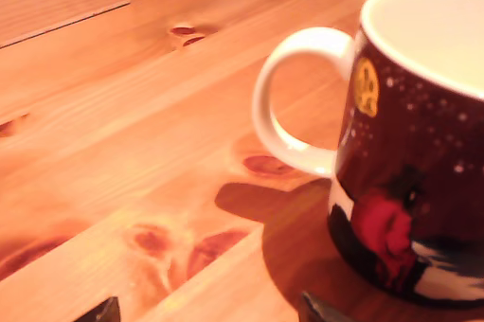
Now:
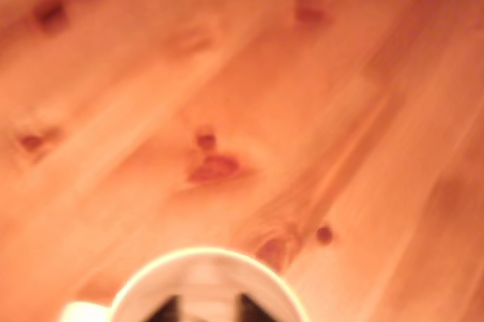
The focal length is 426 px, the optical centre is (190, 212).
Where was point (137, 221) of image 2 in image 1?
[306, 92]
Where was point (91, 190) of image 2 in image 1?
[250, 67]
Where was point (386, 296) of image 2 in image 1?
out of view
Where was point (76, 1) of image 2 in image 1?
out of view
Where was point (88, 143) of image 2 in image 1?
[245, 36]
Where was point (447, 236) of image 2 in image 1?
out of view
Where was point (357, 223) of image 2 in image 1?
out of view
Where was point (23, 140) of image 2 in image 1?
[176, 31]
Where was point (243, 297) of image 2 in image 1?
on the gripper
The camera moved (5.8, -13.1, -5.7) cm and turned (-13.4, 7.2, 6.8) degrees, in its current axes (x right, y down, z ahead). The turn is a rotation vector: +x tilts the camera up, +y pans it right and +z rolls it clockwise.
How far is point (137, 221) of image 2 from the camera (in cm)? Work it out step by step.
Match in image 1: (306, 92)
Lens distortion: small
Without the rotation = (306, 92) rotated by (13.4, -7.2, -6.8) degrees = (237, -32)
Disparity in y = -32 - 221 = -253 px
Pixels from centre = -32 - 212 = -244 px
Depth = (focal length × move down - pixels from centre × move ahead) / disparity = (426 × (-13.1) - (-244) × (-5.7)) / (-253) = (-5580.6 - 1390.8) / (-253) = -6971.4 / (-253) = 27.6 cm
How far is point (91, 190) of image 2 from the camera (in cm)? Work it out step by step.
Match in image 1: (250, 67)
Lens distortion: small
Without the rotation = (250, 67) rotated by (13.4, -7.2, -6.8) degrees = (174, -58)
Disparity in y = -58 - 190 = -248 px
Pixels from centre = -58 - 212 = -270 px
Depth = (focal length × move down - pixels from centre × move ahead) / disparity = (426 × (-13.1) - (-270) × (-5.7)) / (-248) = (-5580.6 - 1539) / (-248) = -7119.6 / (-248) = 28.7 cm
